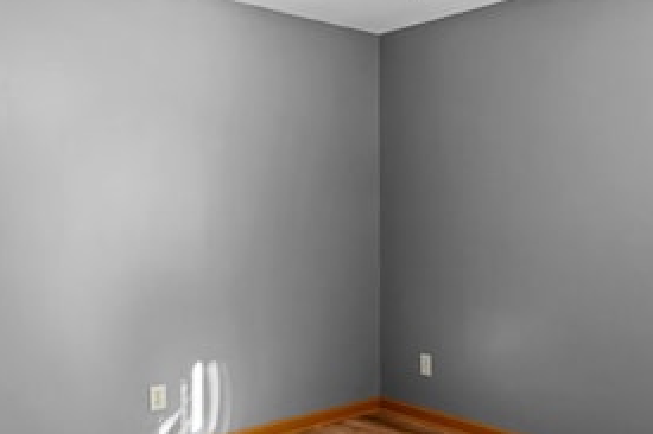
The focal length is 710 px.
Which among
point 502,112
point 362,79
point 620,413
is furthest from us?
point 362,79

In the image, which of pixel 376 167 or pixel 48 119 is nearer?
pixel 48 119

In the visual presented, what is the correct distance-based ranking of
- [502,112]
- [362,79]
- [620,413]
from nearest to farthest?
[620,413], [502,112], [362,79]

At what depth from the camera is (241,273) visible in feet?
13.6

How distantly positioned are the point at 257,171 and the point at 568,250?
5.91 feet

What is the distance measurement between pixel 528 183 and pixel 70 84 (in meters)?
2.27

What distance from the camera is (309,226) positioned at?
4.40m

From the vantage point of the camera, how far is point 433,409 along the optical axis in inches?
168

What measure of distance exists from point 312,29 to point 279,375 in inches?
81.1

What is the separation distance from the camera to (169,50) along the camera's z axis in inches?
155

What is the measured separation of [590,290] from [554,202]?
1.62 ft

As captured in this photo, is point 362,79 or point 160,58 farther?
point 362,79

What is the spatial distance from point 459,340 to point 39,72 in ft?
8.20

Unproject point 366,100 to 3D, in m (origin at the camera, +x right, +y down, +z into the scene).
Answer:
(0.29, -0.75, 4.64)

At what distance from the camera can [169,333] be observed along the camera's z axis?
12.9ft

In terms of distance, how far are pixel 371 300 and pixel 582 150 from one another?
1.83 m

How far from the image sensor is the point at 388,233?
4.64 meters

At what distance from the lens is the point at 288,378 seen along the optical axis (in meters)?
4.31

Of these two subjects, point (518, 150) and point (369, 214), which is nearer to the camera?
point (518, 150)

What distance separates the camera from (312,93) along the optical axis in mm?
4408

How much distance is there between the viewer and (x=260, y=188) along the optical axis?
13.8 feet

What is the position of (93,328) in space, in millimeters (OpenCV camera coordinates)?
(-1058, 534, 3717)

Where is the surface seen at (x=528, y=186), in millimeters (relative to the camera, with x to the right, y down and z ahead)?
(1083, -165, 3678)
